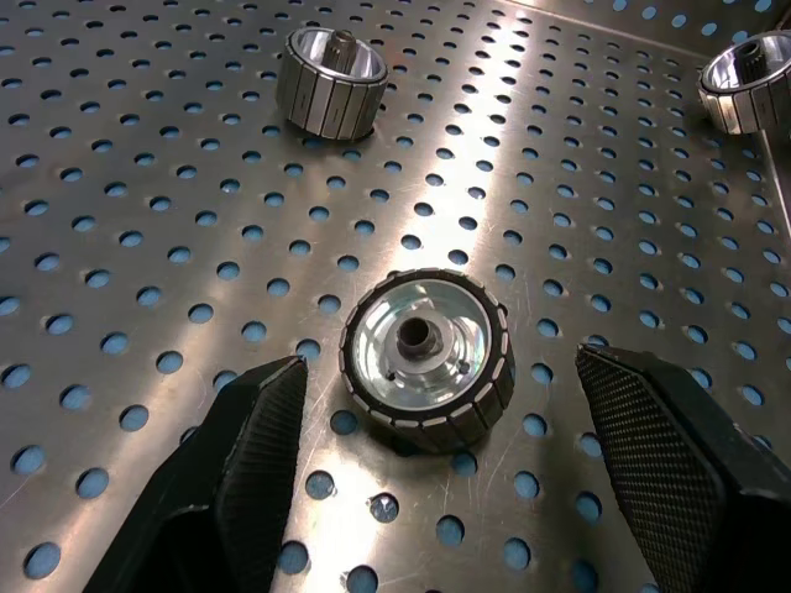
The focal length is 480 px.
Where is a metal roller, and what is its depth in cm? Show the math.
Location: (334, 74)
Edge pixels: (280, 73), (382, 93)
Size in pixels = √((382 - 280)² + (93 - 73)²) = 104 px
Real size ≈ 3.5 cm
Distance from the camera = focal length · real size / size in pixels = 480 · 3.5 / 104 = 16.2 cm
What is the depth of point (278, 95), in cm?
16.6
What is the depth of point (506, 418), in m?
0.119
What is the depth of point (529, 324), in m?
0.136
